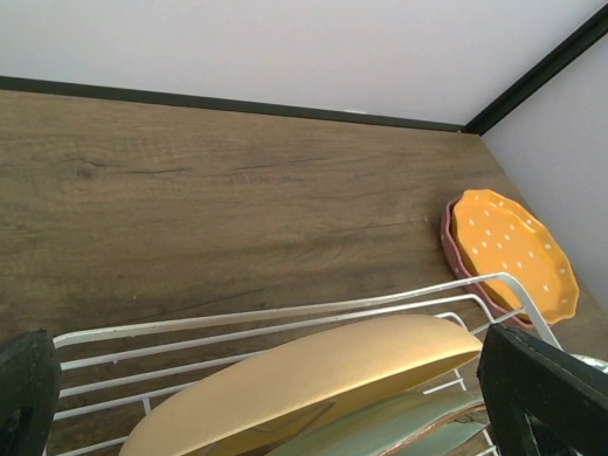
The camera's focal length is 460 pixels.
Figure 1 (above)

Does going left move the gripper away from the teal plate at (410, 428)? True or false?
true
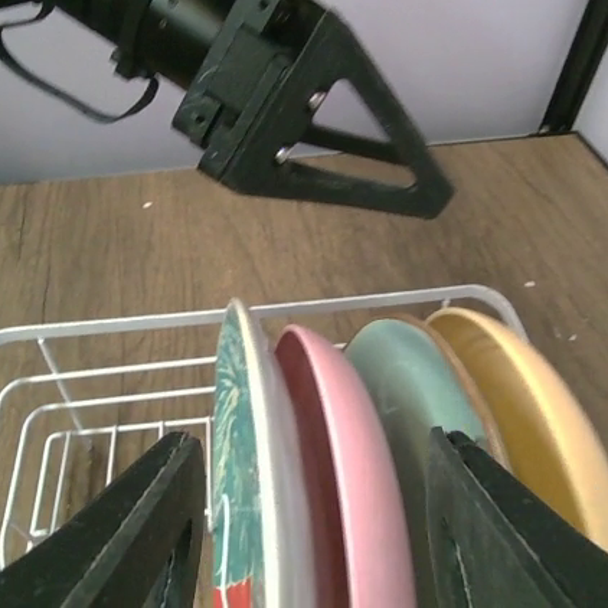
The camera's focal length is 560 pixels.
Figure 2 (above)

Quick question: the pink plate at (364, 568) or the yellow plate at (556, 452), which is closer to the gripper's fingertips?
the pink plate
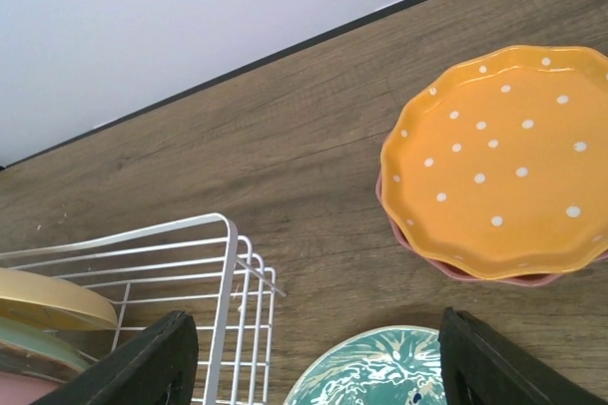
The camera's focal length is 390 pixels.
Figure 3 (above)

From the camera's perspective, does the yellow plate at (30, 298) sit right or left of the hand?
left
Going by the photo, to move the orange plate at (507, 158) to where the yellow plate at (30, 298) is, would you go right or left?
left
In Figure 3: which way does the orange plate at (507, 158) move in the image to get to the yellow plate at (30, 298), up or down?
down
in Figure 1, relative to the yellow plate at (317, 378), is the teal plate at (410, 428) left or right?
right
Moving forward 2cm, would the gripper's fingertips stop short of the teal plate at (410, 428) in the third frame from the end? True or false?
true
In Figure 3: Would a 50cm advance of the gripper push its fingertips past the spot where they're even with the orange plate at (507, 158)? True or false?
true
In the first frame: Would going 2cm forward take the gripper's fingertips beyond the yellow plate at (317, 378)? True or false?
false
